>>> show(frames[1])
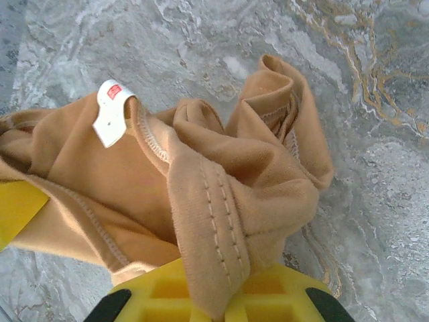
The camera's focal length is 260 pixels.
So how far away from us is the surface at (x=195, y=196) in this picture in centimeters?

6.9 cm

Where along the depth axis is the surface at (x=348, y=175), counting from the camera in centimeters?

19.9 cm

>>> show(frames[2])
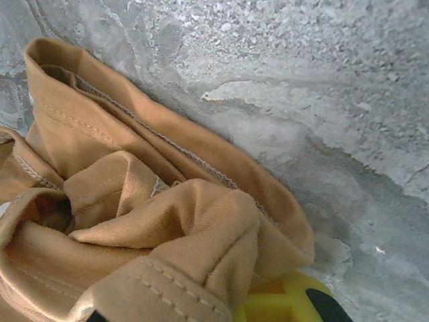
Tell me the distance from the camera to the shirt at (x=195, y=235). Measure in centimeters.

6.5 cm

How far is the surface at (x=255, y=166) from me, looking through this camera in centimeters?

9.0 cm

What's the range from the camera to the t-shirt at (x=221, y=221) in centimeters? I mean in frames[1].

6.7 cm

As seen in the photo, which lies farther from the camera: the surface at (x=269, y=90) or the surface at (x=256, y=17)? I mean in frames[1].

the surface at (x=256, y=17)

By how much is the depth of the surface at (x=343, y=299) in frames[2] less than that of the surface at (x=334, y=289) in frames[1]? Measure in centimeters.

11.0 cm

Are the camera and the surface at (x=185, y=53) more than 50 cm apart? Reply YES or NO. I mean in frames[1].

NO

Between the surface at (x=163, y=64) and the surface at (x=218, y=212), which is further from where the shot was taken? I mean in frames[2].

the surface at (x=163, y=64)

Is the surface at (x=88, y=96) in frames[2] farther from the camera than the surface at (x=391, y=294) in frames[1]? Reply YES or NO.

NO

